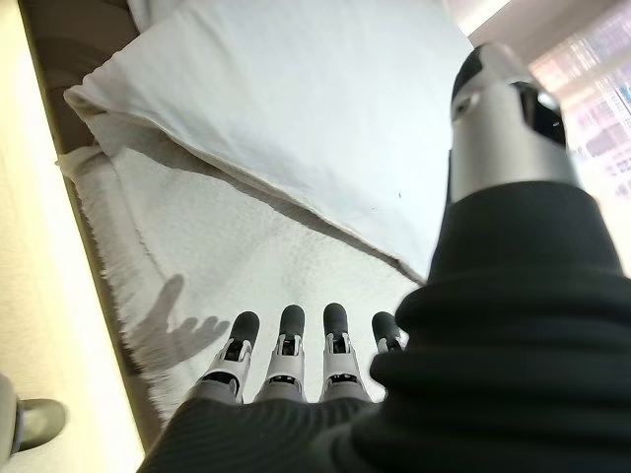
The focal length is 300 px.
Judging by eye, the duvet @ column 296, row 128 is 361 mm from the camera.
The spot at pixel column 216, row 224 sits 376 mm from the camera.
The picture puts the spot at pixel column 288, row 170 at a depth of 359 mm.
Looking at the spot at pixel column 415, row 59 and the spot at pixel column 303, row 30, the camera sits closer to the spot at pixel column 303, row 30.
